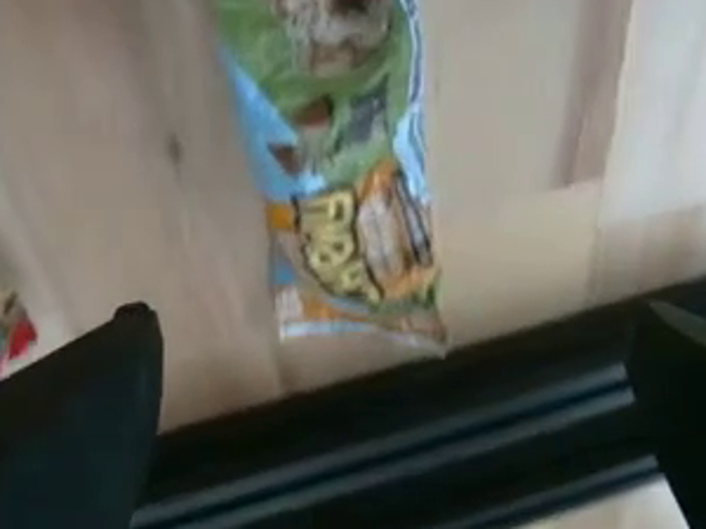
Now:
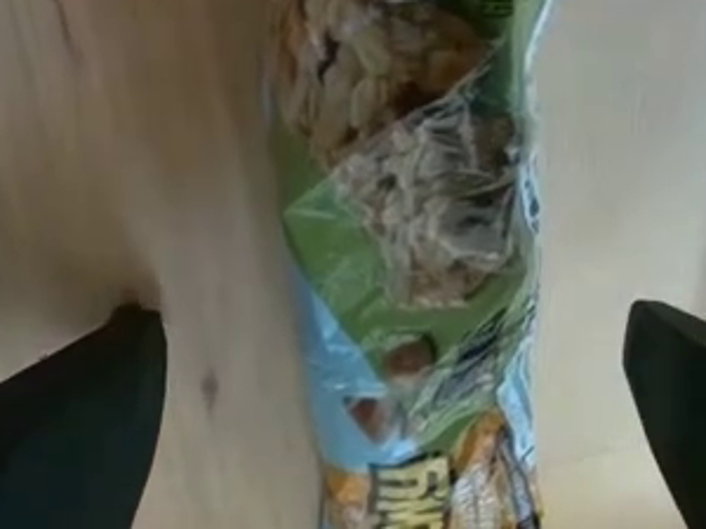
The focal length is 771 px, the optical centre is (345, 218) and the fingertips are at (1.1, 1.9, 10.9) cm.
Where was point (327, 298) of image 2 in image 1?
[248, 69]
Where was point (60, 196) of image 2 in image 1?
out of view
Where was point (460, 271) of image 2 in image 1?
[348, 45]
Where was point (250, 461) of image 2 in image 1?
[212, 210]
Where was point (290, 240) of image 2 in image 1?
[218, 26]
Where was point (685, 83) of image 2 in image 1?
out of view
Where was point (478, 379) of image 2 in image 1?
[373, 131]
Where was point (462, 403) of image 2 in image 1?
[361, 150]
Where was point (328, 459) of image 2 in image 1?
[265, 198]
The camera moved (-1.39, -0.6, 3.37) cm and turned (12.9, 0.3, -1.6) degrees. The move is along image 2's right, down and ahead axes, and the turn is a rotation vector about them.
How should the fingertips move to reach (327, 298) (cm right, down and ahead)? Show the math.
Same point in image 1: (248, 69)
Lens distortion: small
Without the rotation = (248, 69) rotated by (-12.9, -0.3, 1.6) degrees = (247, 242)
Parallax in x = 247 - 327 = -80 px
Pixels from centre = 247 - 345 = -98 px
Depth = (focal length * move right - pixels from centre * move ahead) / parallax = (771 * (-1.39) - (-98) * 3.37) / (-80) = (-1071.69 - (-330.26)) / (-80) = -741.43 / (-80) = 9.3 cm
Right of the camera = (x - centre x) * depth / focal length = (327 - 345) * 9.3 / 771 = -0.2 cm
Down from the camera = (y - centre y) * depth / focal length = (298 - 218) * 9.3 / 771 = 1.0 cm
Offset = (right, down, depth) - fingertips = (-0.2, 1.0, 9.3) - (1.1, 1.9, 10.9) = (-1.3, -0.9, -1.6) cm
Would the fingertips close on that exact spot? maybe
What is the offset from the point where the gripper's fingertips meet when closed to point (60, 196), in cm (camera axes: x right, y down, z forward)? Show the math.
Same point in image 1: out of view, so can't triangulate
Estimated depth ~ 9.8 cm
Right of the camera = (x - centre x) * depth / focal length = (60 - 345) * 9.8 / 771 = -3.6 cm
Down from the camera = (y - centre y) * depth / focal length = (196 - 218) * 9.8 / 771 = -0.3 cm
Offset = (right, down, depth) - fingertips = (-3.6, -0.3, 9.8) - (1.1, 1.9, 10.9) = (-4.7, -2.2, -1.1) cm
Would the fingertips close on that exact spot? no
